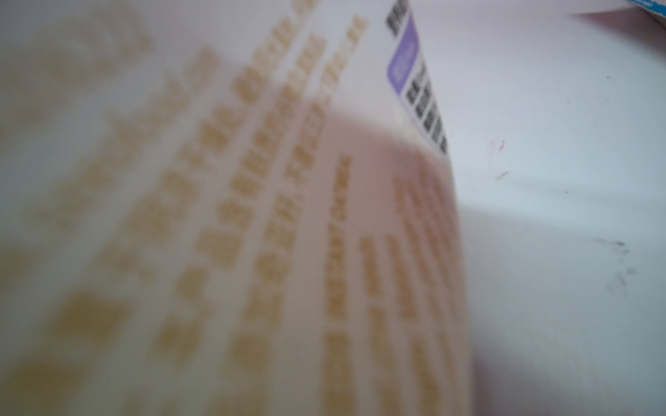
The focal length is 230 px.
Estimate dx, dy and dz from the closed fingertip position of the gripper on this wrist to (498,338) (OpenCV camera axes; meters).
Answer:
(0.072, 0.004, 0.005)

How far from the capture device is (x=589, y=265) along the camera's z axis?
0.362ft

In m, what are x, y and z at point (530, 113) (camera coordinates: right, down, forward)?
(0.151, -0.063, 0.174)

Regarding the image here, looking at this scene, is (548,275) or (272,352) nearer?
(272,352)

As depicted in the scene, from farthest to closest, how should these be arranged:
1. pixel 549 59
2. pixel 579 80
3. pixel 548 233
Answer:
pixel 549 59 → pixel 579 80 → pixel 548 233

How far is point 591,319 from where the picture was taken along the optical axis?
3.91 inches

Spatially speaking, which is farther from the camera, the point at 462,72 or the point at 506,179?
the point at 462,72

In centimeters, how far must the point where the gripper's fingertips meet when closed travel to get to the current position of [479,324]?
6.7

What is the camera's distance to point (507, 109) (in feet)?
0.592

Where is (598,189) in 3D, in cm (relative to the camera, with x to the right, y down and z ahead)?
(15.3, -0.8, 13.2)

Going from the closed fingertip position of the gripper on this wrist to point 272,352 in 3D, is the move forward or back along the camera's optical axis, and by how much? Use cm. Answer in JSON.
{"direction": "back", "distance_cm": 5.9}

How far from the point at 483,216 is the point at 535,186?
0.039m

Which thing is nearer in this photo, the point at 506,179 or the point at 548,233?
the point at 548,233

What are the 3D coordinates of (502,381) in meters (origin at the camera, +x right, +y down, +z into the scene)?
(0.069, 0.066, 0.092)

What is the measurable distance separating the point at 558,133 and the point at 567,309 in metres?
0.118

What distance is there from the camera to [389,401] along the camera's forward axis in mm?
58

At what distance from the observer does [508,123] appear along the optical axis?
171 millimetres

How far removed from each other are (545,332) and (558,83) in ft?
0.644

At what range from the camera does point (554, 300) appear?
10.5cm

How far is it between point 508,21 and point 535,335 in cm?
32.4

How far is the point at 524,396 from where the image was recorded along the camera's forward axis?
0.089 m

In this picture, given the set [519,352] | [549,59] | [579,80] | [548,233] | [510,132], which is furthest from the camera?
[549,59]

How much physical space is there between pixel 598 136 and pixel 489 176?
0.080 meters

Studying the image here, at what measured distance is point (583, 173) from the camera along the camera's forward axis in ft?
0.456

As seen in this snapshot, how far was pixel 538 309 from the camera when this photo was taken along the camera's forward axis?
0.341 ft
